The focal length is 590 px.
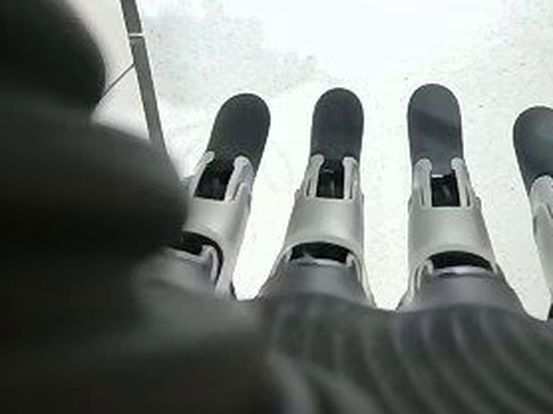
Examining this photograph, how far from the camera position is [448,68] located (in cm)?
58.0

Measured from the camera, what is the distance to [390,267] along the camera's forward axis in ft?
2.31

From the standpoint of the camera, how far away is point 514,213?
65.5 centimetres

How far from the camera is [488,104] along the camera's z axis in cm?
59.5

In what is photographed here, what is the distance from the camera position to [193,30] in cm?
58.3

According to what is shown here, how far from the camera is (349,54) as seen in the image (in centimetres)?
58.2

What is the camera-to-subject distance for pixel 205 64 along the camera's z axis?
600 mm

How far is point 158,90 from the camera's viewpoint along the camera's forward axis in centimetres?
61.7
